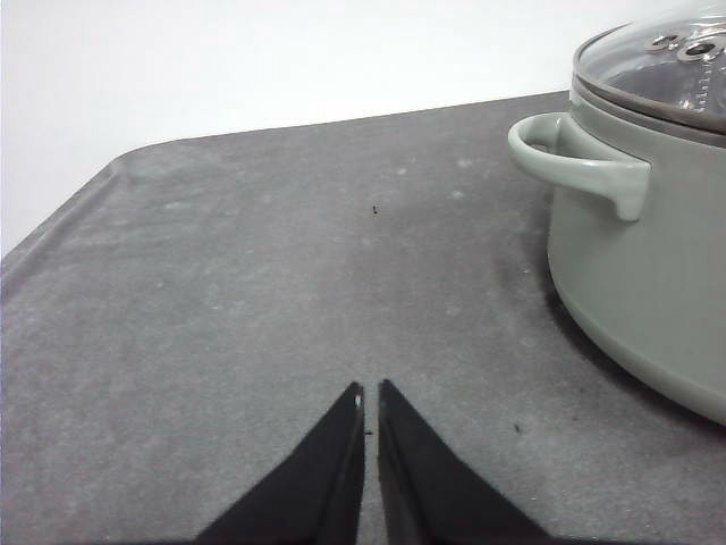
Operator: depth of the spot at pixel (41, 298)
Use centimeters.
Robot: 41.3
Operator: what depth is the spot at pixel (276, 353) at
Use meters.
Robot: 0.322
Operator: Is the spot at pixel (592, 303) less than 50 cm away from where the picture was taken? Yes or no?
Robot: yes
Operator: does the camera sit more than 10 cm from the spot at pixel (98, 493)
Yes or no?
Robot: yes
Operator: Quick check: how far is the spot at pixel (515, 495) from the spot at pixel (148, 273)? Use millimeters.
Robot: 334
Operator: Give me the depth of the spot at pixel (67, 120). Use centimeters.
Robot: 71.6
